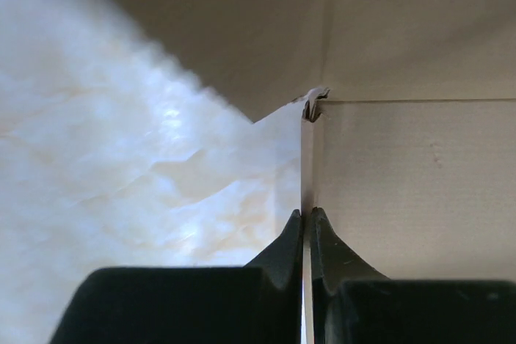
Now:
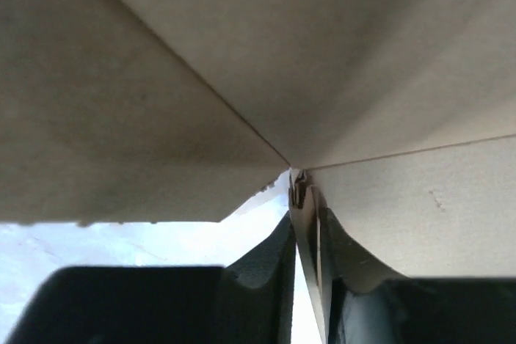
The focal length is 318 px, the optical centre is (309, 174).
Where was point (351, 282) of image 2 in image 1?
on the gripper
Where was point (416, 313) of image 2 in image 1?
on the gripper
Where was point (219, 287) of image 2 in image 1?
on the gripper
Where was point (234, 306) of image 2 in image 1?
on the gripper
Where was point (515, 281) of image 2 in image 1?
on the gripper
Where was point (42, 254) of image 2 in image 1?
[11, 232]
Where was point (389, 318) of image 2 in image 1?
on the gripper
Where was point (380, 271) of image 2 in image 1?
on the gripper
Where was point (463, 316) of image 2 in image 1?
on the gripper
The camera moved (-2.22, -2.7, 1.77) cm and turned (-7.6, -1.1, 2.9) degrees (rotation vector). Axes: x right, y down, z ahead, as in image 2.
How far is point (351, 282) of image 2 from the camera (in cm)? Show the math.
Same point in image 1: it moves with the camera, so can't triangulate
Estimated depth ≈ 7.0 cm
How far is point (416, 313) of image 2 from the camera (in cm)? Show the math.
Same point in image 1: it moves with the camera, so can't triangulate
Estimated depth ≈ 3.1 cm
